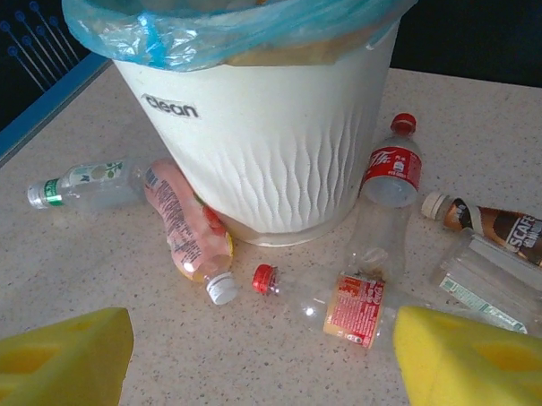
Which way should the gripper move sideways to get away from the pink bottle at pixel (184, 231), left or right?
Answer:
Right.
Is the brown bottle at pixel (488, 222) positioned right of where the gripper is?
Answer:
Yes.
